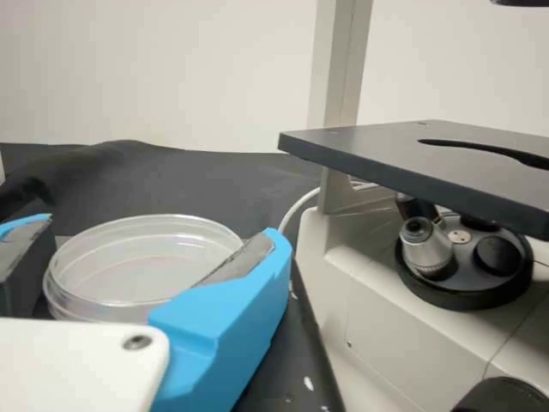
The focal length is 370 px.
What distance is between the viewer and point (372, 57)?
3.287 ft

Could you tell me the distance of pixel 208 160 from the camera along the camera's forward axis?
3.039 ft

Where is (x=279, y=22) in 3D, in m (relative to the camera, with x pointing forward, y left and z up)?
(1.049, -0.012, 0.508)

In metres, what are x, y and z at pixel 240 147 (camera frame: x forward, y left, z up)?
(1.192, 0.110, 0.185)

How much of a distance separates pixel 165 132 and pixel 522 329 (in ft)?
3.674

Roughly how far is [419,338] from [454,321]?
22mm

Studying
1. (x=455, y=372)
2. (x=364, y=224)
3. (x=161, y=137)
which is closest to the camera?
(x=455, y=372)

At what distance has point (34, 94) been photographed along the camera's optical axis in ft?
3.714

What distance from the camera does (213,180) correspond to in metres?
0.791

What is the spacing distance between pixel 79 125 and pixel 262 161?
0.632m

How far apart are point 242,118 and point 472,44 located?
63.3 cm

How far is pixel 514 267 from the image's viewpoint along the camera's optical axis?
0.211m

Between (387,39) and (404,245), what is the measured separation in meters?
0.917

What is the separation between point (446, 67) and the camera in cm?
94.2

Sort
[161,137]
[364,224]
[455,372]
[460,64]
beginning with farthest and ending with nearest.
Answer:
1. [161,137]
2. [460,64]
3. [364,224]
4. [455,372]

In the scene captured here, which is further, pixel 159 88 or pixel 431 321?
pixel 159 88

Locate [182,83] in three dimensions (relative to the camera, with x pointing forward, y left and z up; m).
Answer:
(1.113, 0.275, 0.360)

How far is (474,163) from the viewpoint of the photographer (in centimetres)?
19.0

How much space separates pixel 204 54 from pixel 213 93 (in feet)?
0.360

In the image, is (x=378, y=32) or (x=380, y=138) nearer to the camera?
(x=380, y=138)

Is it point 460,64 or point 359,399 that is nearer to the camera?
point 359,399

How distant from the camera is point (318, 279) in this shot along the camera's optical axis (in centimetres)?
29.0

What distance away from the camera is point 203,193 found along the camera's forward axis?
0.715 meters
